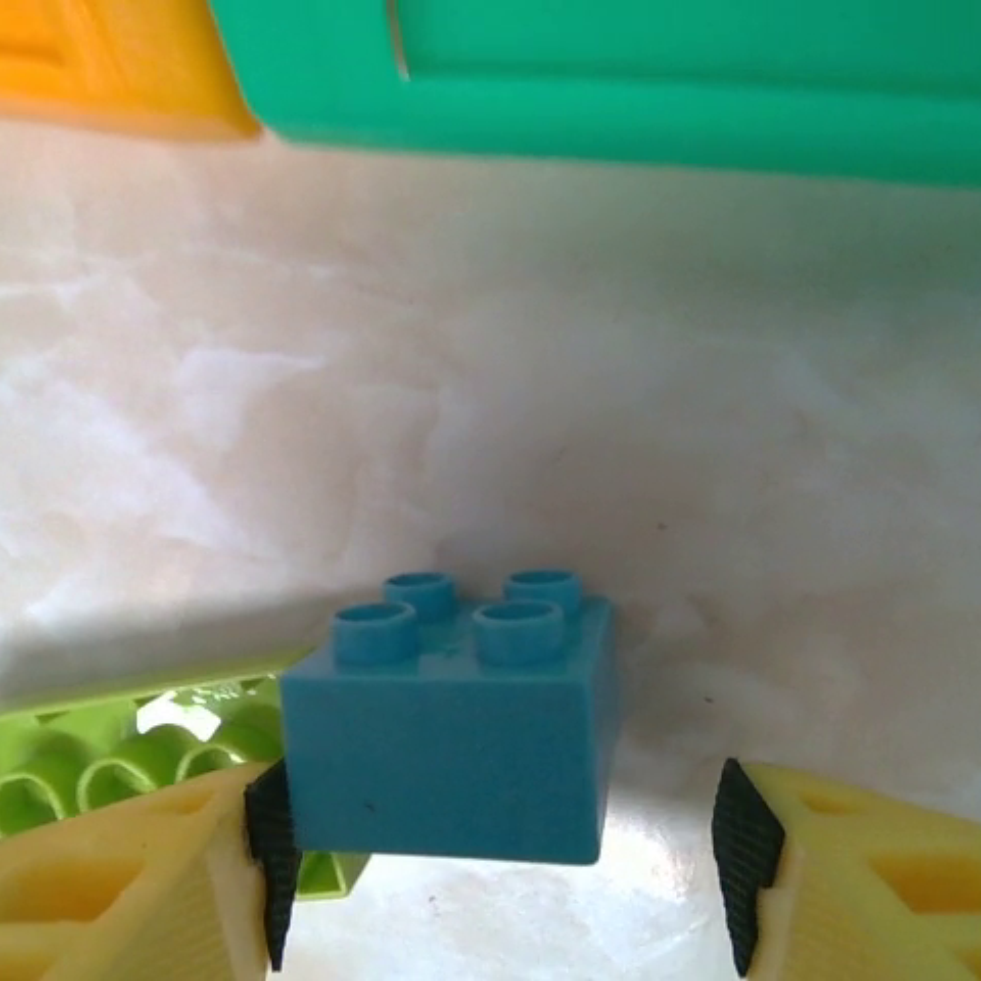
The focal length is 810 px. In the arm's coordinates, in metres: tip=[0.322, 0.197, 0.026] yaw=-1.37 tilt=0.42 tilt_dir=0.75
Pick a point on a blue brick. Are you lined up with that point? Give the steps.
Blue brick: pixel (452, 726)
Spot straight below the gripper: (506, 802)
Gap right in the picture ≈ -0.002 m
Gap up in the picture ≈ 0.014 m
Picture right, in the arm's axes = (cos(yaw), sin(yaw)) = (cos(-1.37), sin(-1.37)) = (0.199, -0.980)
Picture up, in the arm's axes = (-sin(yaw), cos(yaw)) = (0.980, 0.199)
Move = gap right × picture right + gap up × picture up = -0.002 × (0.199, -0.980) + 0.014 × (0.980, 0.199) = (0.013, 0.005) m
Target = tip + move = (0.322, 0.197) + (0.013, 0.005) = (0.335, 0.202) m
Length of the move = √(0.013² + 0.005²) = 0.014 m
Lined up (within 0.02 m)? 0.014 < 0.02, so yes
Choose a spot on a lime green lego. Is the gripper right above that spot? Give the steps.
Lime green lego: pixel (3, 767)
Spot straight below the gripper: (506, 802)
Gap right in the picture ≈ -0.079 m
Gap up in the picture ≈ -0.007 m, after correcting for the viewing angle (in raw pixels, the point is above the landing spot)
Picture right, in the arm's axes = (cos(yaw), sin(yaw)) = (cos(-1.37), sin(-1.37)) = (0.199, -0.980)
Picture up, in the arm's axes = (-sin(yaw), cos(yaw)) = (0.980, 0.199)
Move = gap right × picture right + gap up × picture up = -0.079 × (0.199, -0.980) + (-0.007) × (0.980, 0.199) = (-0.023, 0.076) m
Target = tip + move = (0.322, 0.197) + (-0.023, 0.076) = (0.299, 0.273) m
Length of the move = √((-0.023)² + 0.076²) = 0.079 m
Lined up (within 0.02 m)? 0.079 ≥ 0.02, so no
